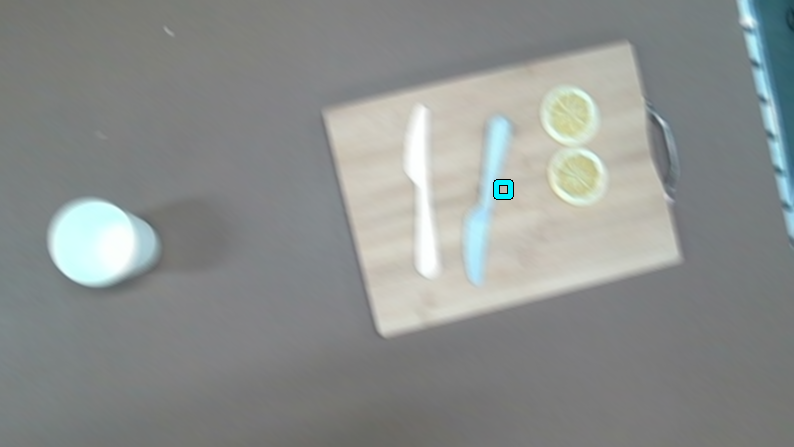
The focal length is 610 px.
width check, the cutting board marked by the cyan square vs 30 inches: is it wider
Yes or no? No.
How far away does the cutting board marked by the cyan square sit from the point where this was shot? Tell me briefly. I'd estimate 24.7 inches.
